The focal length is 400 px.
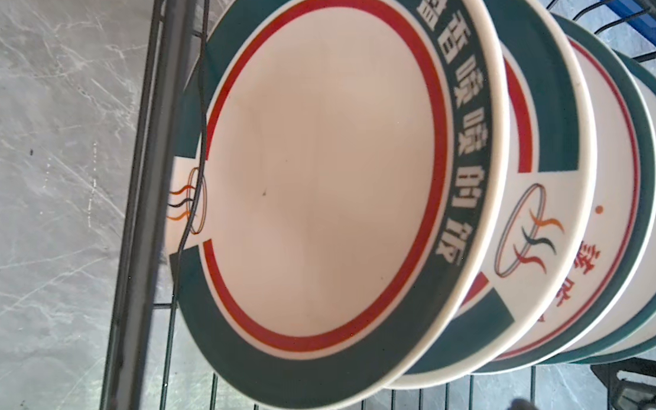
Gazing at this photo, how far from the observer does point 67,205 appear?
0.647ft

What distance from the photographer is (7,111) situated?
18.5 cm

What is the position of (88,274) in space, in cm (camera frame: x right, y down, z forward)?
(-12.2, 3.3, 20.1)

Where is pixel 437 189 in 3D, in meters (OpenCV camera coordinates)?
(0.027, -0.004, 0.101)

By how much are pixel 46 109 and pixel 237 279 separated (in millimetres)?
133

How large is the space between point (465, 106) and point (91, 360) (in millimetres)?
209

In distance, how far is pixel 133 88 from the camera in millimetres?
215

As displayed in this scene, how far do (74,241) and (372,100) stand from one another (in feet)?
0.54

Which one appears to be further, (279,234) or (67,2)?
(67,2)

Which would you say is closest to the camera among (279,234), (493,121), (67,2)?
(493,121)

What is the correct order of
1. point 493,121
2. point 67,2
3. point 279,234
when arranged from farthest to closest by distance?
point 67,2
point 279,234
point 493,121

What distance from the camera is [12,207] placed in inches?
7.28

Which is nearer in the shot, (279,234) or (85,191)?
(279,234)

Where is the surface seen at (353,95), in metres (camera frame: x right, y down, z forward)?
(0.009, -0.035, 0.136)

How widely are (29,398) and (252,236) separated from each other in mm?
137

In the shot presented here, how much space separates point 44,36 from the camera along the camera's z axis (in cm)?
19.4

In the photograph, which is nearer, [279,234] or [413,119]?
[413,119]

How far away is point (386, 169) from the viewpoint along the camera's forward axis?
122 mm

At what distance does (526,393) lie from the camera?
0.40 m

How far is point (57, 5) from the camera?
0.649 feet

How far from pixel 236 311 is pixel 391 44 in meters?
0.10

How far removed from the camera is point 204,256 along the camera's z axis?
15.7 centimetres

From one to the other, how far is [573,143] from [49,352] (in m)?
0.23
